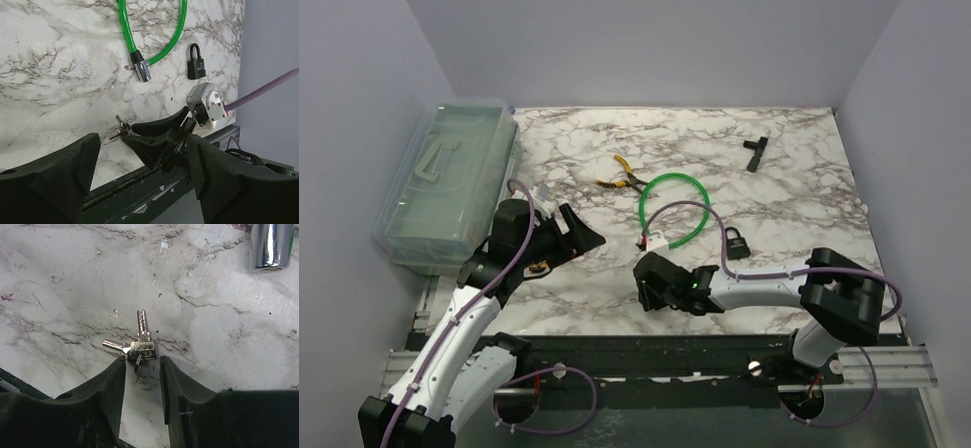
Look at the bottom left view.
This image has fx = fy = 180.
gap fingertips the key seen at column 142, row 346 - 1.3 cm.
